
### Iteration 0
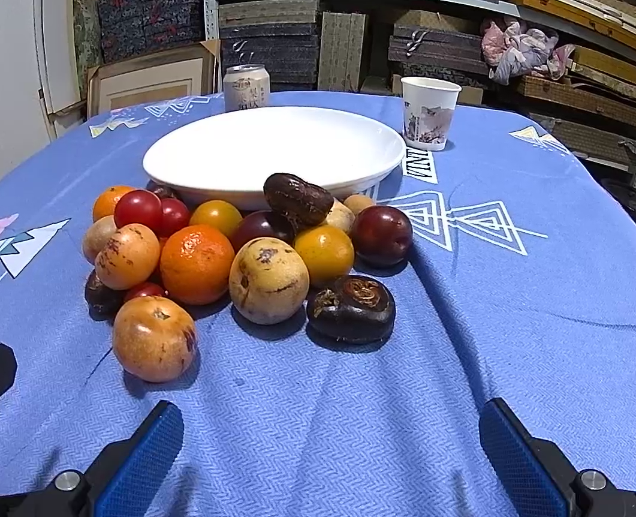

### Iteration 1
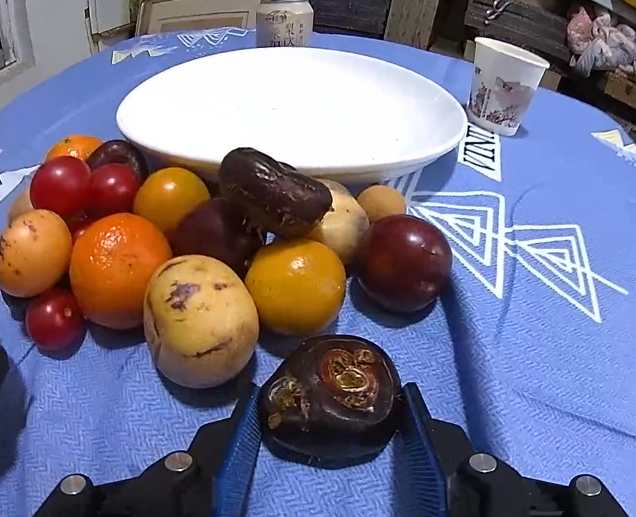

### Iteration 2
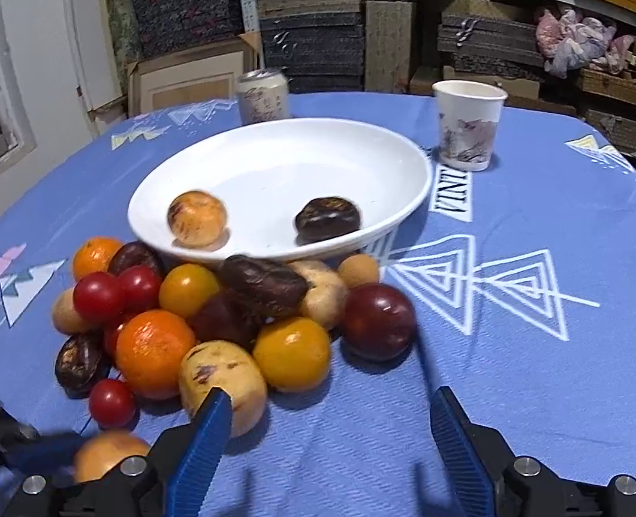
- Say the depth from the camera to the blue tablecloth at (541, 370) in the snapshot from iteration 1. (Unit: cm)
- The depth is 13.3 cm.
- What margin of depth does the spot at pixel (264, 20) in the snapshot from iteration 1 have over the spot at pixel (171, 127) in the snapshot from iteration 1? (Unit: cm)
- 9.0 cm.
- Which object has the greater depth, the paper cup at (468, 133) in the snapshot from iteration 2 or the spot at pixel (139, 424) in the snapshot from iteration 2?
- I'd go with the paper cup at (468, 133) in the snapshot from iteration 2.
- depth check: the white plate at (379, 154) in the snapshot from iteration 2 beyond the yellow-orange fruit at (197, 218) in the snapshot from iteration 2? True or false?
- true
